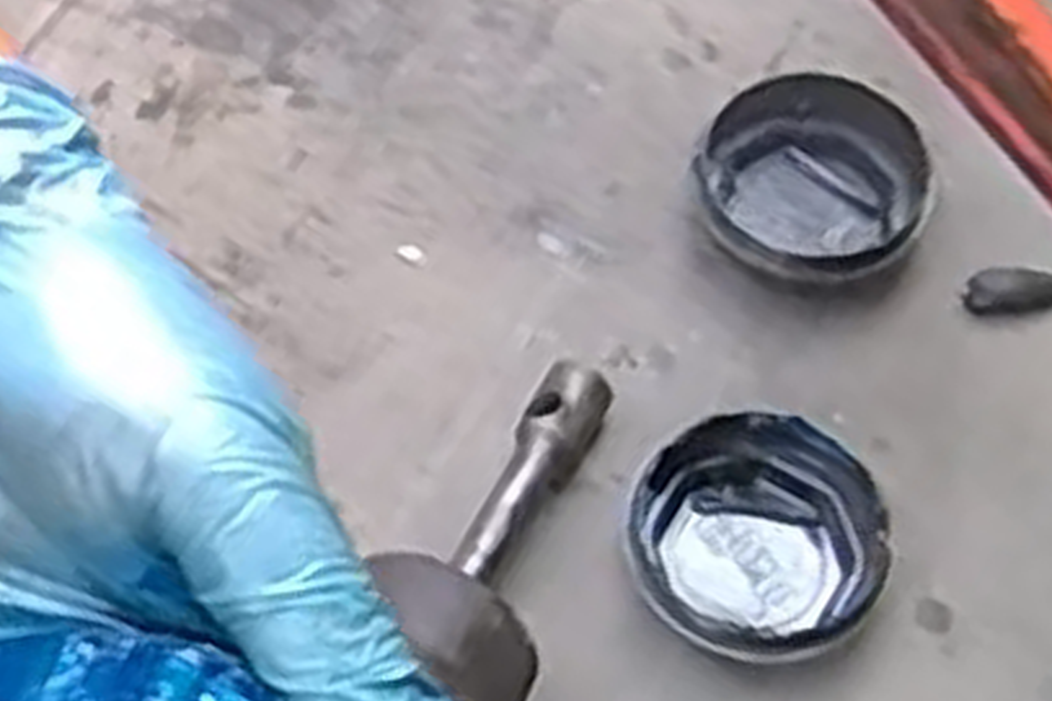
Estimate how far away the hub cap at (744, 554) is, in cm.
112.7
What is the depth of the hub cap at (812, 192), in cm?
124.7
